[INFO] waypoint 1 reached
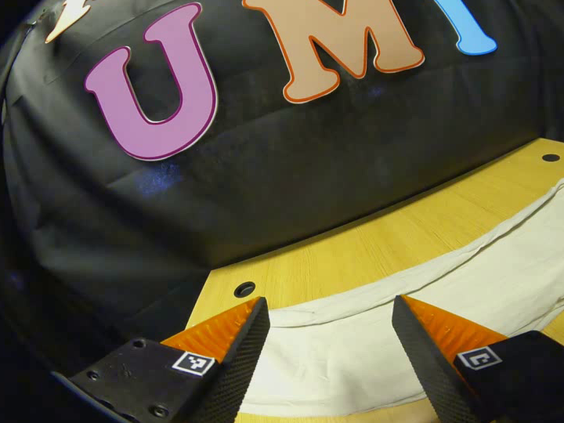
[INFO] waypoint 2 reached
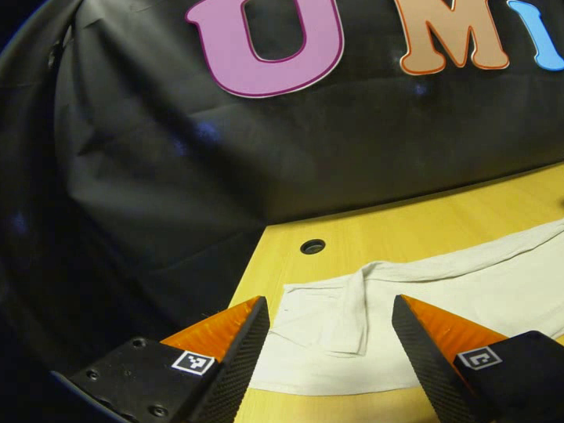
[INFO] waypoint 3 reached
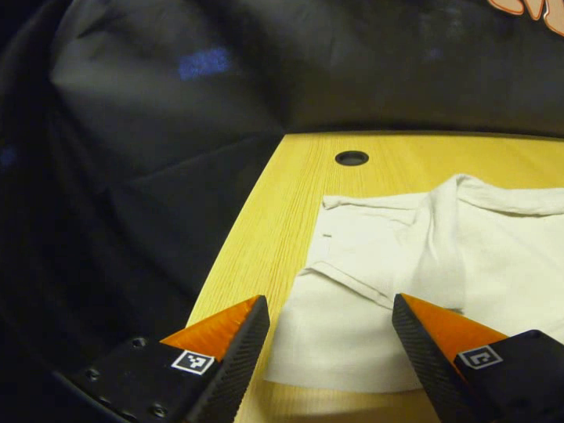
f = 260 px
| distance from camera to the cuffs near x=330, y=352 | 135 millimeters. |
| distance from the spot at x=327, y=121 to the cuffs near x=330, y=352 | 424 millimeters. |
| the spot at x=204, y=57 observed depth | 330 millimeters. |
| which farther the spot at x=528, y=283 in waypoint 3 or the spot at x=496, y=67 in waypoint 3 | The spot at x=496, y=67 in waypoint 3. |
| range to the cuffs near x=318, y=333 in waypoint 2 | 283 millimeters. |
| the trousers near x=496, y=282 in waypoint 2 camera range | 228 millimeters. |
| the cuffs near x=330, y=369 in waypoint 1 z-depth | 245 millimeters. |
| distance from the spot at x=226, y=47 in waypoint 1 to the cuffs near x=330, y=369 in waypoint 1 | 579 millimeters. |
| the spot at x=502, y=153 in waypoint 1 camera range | 480 millimeters. |
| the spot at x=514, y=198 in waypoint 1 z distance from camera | 341 millimeters. |
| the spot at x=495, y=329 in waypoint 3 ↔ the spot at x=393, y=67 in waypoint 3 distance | 428 millimeters. |
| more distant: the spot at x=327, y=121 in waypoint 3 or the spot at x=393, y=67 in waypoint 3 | The spot at x=327, y=121 in waypoint 3. |
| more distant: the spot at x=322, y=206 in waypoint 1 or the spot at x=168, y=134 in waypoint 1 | The spot at x=322, y=206 in waypoint 1. |
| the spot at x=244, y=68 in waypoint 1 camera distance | 377 millimeters. |
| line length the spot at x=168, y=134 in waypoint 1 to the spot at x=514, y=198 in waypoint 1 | 698 millimeters. |
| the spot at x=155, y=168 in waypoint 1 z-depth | 453 millimeters. |
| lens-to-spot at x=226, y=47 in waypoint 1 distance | 355 millimeters. |
